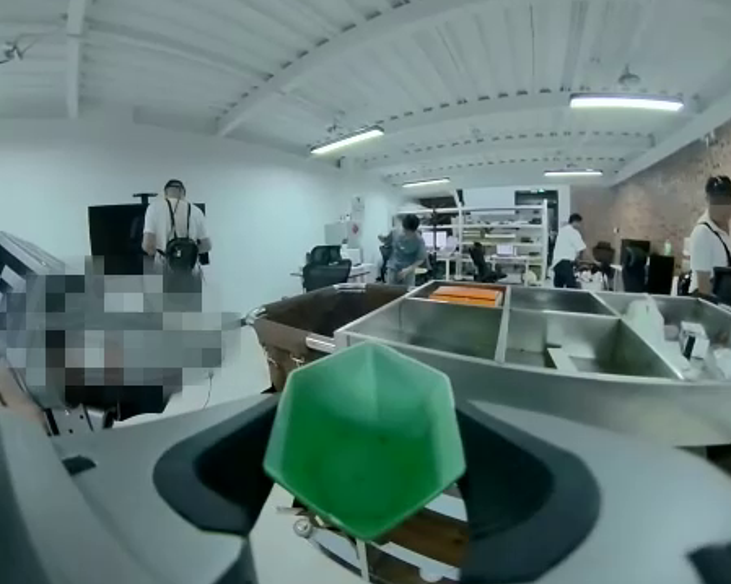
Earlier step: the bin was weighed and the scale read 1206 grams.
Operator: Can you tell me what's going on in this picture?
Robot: A gripper holds a green object near a divided metal tray in a white-walled workshop, with several people working in the background.
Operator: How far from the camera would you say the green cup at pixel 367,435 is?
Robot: 0.10 m.
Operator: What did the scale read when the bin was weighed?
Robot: The scale read 1206 grams.
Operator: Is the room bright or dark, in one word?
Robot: Bright
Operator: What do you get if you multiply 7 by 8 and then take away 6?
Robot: It comes to 50
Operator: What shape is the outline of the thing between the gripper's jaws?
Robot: Its outline is roughly a hexagon.
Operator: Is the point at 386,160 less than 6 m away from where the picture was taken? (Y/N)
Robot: Y
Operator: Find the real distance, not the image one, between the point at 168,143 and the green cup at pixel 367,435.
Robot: It comes to 3.78 m.
